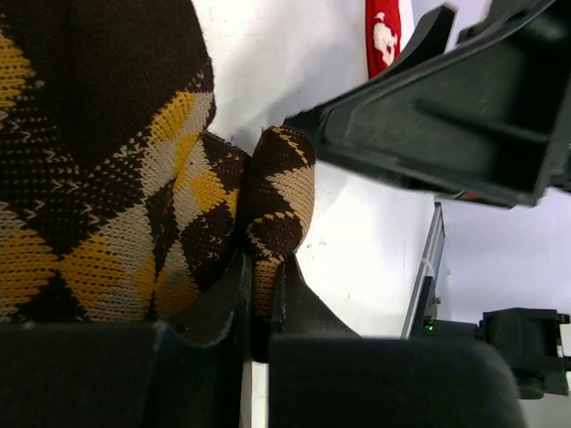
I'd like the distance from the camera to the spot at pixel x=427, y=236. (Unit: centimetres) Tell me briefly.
From the lens, the spot at pixel x=427, y=236 is about 58.9 cm away.
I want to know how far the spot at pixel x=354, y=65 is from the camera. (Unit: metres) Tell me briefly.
The spot at pixel x=354, y=65 lies at roughly 0.303 m from the camera.
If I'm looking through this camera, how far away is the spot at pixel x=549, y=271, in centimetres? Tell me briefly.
Measured from the camera, the spot at pixel x=549, y=271 is 66.9 cm away.
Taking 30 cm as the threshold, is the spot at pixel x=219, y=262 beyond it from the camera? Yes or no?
No
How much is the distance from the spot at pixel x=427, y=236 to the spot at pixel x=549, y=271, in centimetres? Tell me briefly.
The spot at pixel x=427, y=236 and the spot at pixel x=549, y=271 are 26.5 cm apart.
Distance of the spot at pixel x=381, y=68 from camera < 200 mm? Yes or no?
No
